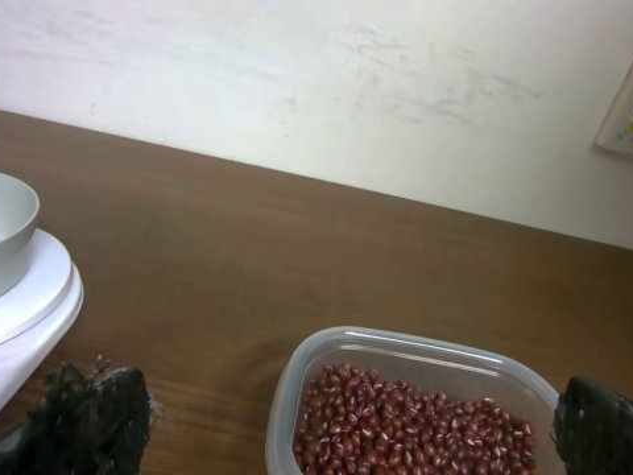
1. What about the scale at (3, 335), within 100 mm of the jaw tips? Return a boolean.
false
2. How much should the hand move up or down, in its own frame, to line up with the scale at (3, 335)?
83 mm down
